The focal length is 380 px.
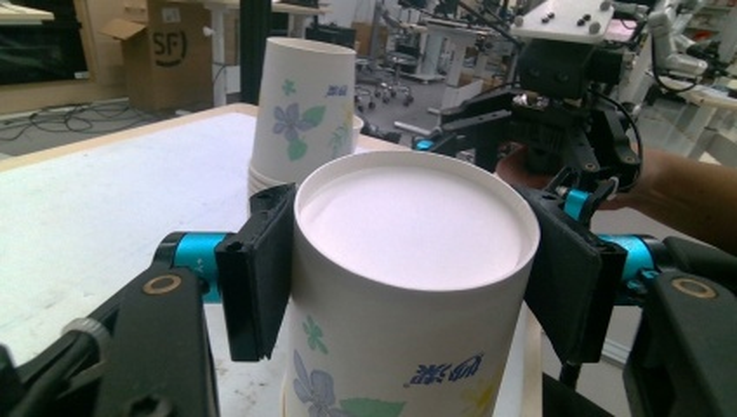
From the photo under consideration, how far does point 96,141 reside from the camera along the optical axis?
46.9cm

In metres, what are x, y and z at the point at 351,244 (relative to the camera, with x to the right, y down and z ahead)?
(-0.003, 0.007, 0.074)

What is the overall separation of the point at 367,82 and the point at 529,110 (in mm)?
3768

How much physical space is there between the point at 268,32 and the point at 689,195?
1.38 metres

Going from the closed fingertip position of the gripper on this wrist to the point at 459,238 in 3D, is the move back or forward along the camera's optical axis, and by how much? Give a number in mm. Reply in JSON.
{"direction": "back", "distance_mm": 36}

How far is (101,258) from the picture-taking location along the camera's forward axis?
287mm

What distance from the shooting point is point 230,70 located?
6.909 feet

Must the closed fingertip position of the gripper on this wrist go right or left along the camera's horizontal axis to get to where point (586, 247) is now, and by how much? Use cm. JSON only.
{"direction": "right", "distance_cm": 3.3}

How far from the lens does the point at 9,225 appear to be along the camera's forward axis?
1.000 ft

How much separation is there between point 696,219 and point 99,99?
2943 mm

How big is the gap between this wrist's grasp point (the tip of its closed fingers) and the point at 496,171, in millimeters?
201

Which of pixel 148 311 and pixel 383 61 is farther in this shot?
pixel 383 61

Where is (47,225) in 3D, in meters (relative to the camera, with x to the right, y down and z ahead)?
(-0.268, 0.014, 0.312)

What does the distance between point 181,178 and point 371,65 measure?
3.69m

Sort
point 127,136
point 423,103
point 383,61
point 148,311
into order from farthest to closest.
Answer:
point 383,61
point 423,103
point 127,136
point 148,311

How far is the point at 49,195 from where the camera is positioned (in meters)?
0.35

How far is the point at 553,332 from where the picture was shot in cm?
8.1

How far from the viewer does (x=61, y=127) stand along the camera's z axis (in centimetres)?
196.3

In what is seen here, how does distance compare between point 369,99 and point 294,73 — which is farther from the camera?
point 369,99

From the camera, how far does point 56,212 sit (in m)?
0.33

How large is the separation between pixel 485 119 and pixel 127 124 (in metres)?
2.43

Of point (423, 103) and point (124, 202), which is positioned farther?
point (423, 103)

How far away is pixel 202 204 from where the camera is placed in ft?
1.24

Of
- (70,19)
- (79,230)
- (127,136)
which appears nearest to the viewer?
(79,230)

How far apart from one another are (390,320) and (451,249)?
2.1 centimetres

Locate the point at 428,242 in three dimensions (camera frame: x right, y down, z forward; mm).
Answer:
(12, 7, 76)

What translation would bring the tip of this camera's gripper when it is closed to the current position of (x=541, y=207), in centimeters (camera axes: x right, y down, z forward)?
(3.1, -0.8, -2.4)
